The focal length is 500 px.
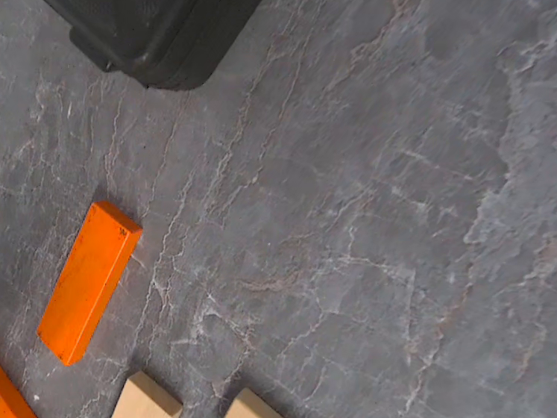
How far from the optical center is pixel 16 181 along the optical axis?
0.29 m

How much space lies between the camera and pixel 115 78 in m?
0.27

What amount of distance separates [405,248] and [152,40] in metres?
0.13

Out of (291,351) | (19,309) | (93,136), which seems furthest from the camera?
(19,309)

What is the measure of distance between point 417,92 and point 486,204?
0.05 metres

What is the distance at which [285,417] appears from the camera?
0.833ft

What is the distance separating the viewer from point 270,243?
0.25 metres

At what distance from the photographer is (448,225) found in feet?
0.76

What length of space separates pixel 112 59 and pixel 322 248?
0.397 ft

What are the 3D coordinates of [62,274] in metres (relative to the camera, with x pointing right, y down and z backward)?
(-0.122, 0.036, -0.270)

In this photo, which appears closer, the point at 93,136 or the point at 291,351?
the point at 291,351

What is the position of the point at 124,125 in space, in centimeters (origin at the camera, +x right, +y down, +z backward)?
(-8.4, -4.4, -26.7)

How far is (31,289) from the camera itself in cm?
29.6

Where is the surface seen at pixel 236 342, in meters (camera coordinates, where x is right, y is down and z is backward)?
(-0.022, 0.061, -0.258)

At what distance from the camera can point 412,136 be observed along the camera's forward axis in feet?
0.76

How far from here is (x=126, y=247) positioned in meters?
0.26

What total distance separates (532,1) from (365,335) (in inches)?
5.21

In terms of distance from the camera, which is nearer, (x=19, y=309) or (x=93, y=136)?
(x=93, y=136)

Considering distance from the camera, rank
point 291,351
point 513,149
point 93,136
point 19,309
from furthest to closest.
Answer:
point 19,309
point 93,136
point 291,351
point 513,149

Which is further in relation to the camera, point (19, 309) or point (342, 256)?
point (19, 309)

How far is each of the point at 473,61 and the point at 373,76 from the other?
0.111 feet

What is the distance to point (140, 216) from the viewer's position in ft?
0.88

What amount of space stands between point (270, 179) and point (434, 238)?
6.8 centimetres
